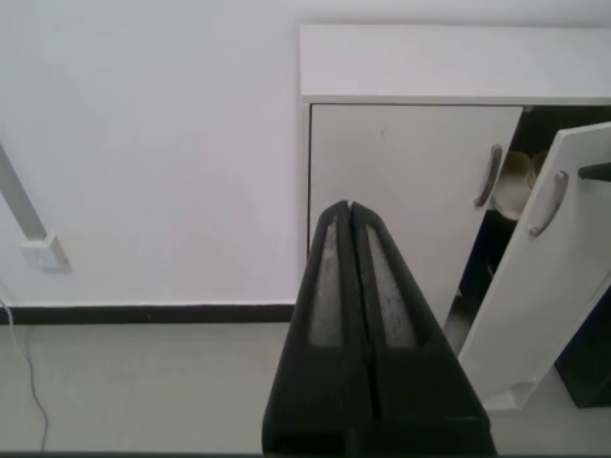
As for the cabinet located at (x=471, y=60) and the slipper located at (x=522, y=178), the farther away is the slipper.
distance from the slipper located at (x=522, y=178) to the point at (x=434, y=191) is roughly 26.0 centimeters
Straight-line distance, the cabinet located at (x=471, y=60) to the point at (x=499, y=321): 44.0 centimeters.
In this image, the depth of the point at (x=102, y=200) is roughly 98.3 centimeters.
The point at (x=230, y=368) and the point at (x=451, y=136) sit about 89.2 centimeters from each other.
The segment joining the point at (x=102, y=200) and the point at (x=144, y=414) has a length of 54.5 centimeters.
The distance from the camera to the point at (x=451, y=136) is 54.3 centimeters.
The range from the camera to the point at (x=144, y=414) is 107.8 centimeters.
